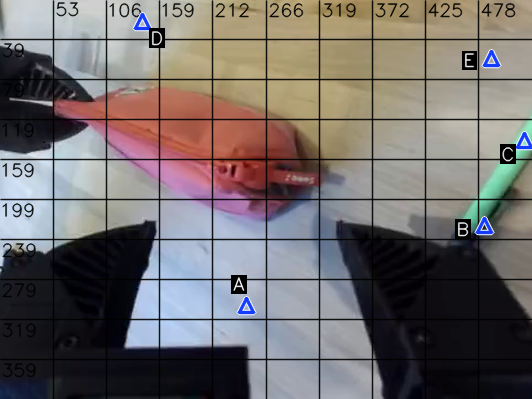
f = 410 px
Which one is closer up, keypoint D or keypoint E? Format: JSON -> {"result": "keypoint E"}
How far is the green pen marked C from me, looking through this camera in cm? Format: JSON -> {"result_cm": 22.3}
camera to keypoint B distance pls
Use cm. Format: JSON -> {"result_cm": 23.9}
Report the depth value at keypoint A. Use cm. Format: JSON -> {"result_cm": 34.8}
